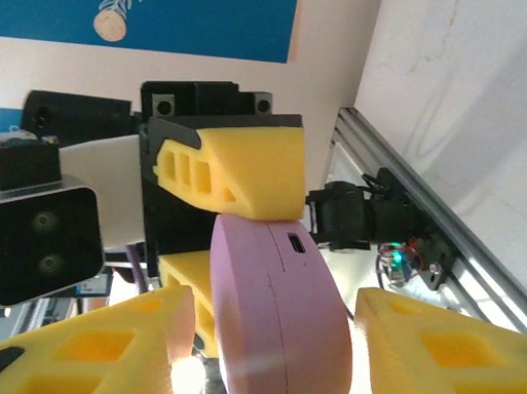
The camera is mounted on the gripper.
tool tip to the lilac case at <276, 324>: 0.8 cm.
